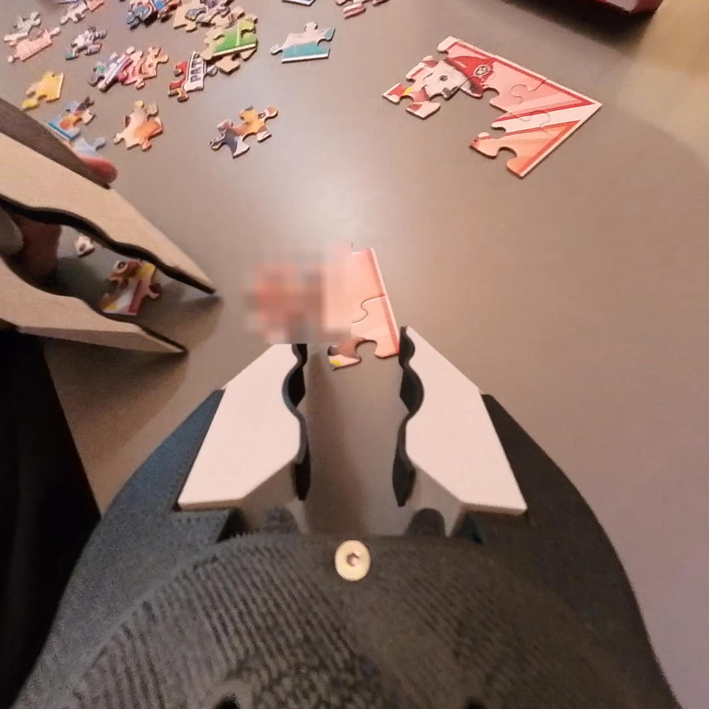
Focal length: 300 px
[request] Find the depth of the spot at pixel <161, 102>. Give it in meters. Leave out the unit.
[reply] 0.250
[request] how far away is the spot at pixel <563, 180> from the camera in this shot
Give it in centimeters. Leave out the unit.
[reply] 16.5
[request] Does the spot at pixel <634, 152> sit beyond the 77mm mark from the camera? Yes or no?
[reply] Yes
